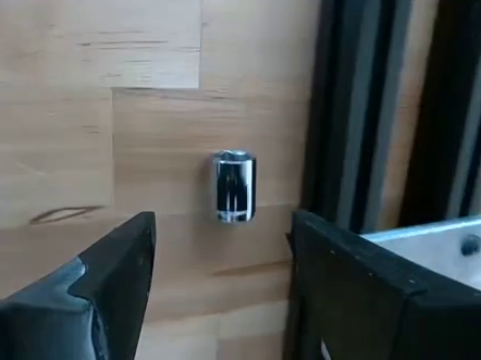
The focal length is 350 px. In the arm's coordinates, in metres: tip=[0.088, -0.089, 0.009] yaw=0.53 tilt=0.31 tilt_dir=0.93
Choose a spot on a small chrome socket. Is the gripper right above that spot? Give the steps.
Small chrome socket: pixel (234, 186)
Going straight down, the gripper lands at: (206, 204)
Offset right in the image: about 0.008 m
Offset up in the image: about 0.008 m
Image right, in the arm's axes = (cos(yaw), sin(yaw)) = (cos(0.53), sin(0.53)) = (0.863, 0.506)
Image up, in the arm's axes = (-sin(yaw), cos(yaw)) = (-0.506, 0.863)
Move = offset right * image right + offset up * image up = 0.008 * (0.863, 0.506) + 0.008 * (-0.506, 0.863) = (0.003, 0.011) m
New position = tip + move = (0.088, -0.089) + (0.003, 0.011) = (0.091, -0.078) m
Length of the move = sqrt(0.003^2 + 0.011^2) = 0.011 m
Lined up (within 0.02 m)? 0.011 < 0.02, so yes
